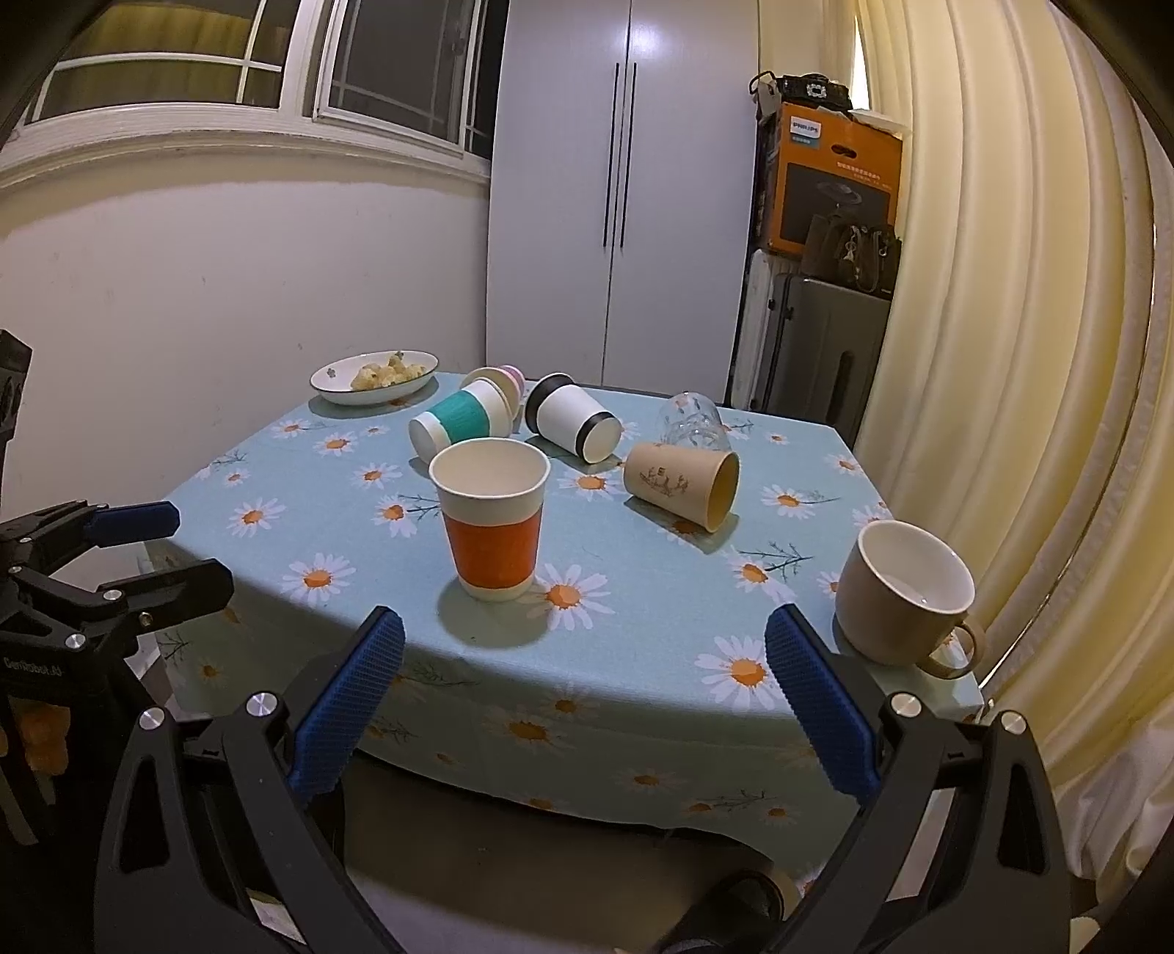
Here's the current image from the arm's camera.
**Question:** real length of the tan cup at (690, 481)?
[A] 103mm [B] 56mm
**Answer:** [A] 103mm

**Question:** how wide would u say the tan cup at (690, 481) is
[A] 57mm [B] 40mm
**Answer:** [A] 57mm

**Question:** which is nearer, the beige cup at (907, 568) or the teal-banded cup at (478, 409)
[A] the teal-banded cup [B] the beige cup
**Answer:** [B] the beige cup

